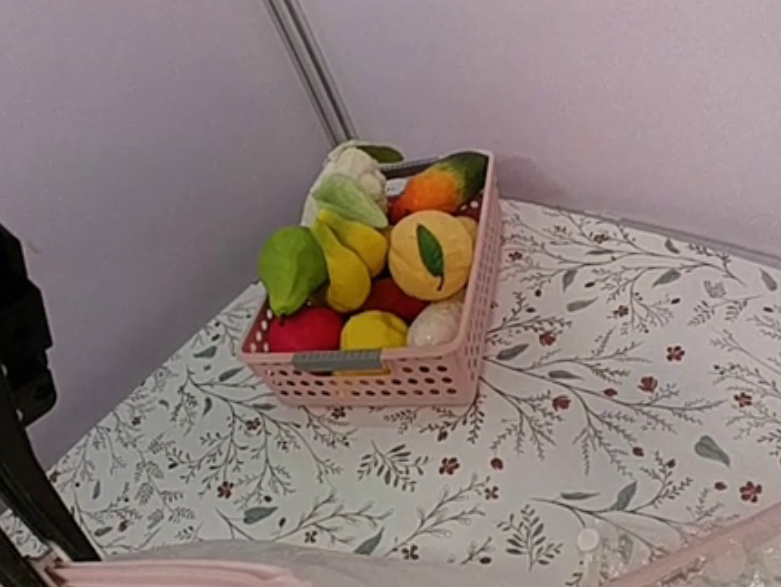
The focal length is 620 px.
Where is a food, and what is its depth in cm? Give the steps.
Pixel: (433, 249)
Endpoints: (431, 211), (431, 300)
Size in pixels = 300 - 211 = 89 px
Actual size ≈ 7.4 cm
Distance from the camera = focal length × actual size / size in pixels = 620 × 7.4 / 89 = 51.6 cm
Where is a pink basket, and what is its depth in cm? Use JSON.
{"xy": [400, 377], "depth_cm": 50.3}
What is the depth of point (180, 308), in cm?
80.4
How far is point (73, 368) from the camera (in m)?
0.73
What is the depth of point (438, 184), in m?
0.57
